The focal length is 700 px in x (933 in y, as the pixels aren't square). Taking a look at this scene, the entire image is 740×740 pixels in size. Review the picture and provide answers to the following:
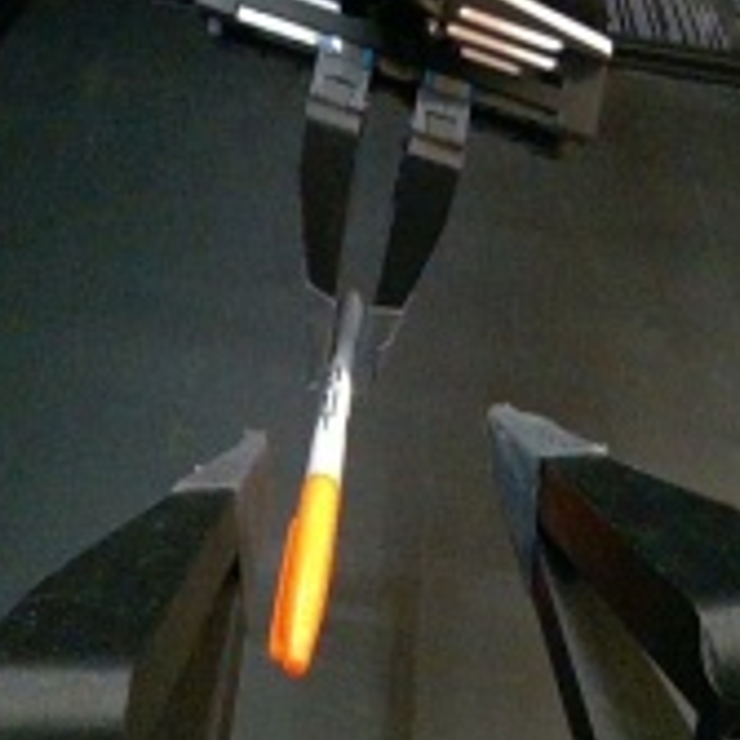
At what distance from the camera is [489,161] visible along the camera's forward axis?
1.874 feet

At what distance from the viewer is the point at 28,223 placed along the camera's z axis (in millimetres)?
493

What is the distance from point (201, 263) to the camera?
1.587 ft

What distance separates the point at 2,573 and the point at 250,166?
0.292 metres

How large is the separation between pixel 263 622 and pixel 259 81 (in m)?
0.390

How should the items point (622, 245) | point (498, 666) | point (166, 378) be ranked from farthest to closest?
1. point (622, 245)
2. point (166, 378)
3. point (498, 666)

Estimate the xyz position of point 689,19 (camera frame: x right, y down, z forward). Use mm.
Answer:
(345, -284, 739)

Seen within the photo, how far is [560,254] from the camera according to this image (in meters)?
0.515

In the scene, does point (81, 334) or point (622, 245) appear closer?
point (81, 334)

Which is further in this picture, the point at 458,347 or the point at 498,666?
the point at 458,347

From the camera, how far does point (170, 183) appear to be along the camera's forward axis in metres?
0.527

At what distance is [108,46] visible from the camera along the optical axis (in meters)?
0.627

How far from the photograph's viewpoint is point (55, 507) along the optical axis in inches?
14.78

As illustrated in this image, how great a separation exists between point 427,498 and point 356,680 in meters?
0.090

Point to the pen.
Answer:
[321, 525]

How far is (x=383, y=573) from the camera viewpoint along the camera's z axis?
1.213 ft

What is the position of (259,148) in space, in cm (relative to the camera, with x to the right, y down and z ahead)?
(-9.0, -13.5, 55.9)

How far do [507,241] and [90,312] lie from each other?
0.297 m
